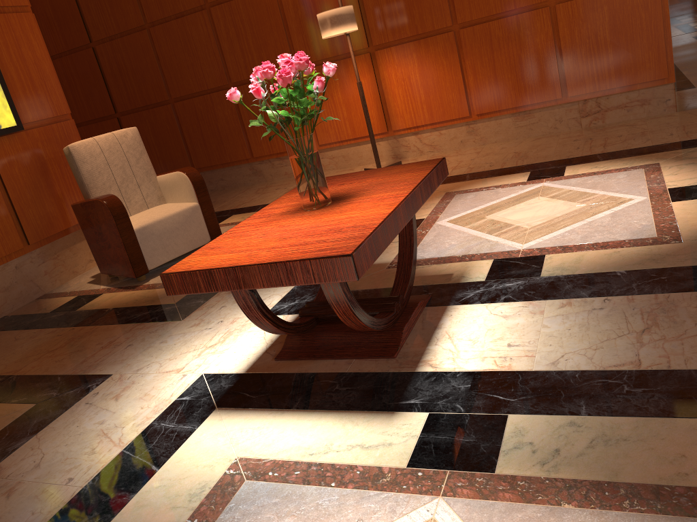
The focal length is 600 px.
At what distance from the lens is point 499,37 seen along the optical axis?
5134 mm

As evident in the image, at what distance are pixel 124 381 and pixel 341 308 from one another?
115cm

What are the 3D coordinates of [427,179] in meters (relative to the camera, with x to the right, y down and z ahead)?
(0.32, -0.23, 2.45)

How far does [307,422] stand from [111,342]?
155cm

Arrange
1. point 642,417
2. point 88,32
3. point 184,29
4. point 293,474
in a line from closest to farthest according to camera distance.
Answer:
1. point 642,417
2. point 293,474
3. point 184,29
4. point 88,32

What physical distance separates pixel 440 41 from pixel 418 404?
415cm

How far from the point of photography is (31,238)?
4.23 m

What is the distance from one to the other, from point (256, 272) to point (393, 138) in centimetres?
419

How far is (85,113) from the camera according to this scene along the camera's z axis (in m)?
7.11

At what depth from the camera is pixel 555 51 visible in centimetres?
503

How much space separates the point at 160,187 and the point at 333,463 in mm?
3273

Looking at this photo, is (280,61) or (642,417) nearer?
(642,417)

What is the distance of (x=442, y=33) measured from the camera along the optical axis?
5313 mm

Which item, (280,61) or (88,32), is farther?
(88,32)

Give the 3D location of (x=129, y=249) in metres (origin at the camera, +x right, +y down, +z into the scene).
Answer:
(-1.42, 0.08, 3.90)

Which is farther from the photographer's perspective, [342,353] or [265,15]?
[265,15]

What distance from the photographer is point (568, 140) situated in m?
4.87

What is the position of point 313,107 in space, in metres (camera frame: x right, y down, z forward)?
(-0.35, -1.29, 6.00)

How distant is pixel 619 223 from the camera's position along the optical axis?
290 centimetres

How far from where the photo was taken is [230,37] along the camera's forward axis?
607cm

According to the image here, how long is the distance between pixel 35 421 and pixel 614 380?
85.5 inches

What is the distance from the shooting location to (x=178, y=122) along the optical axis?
22.0ft

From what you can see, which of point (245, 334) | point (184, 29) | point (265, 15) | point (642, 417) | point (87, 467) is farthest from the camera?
point (184, 29)
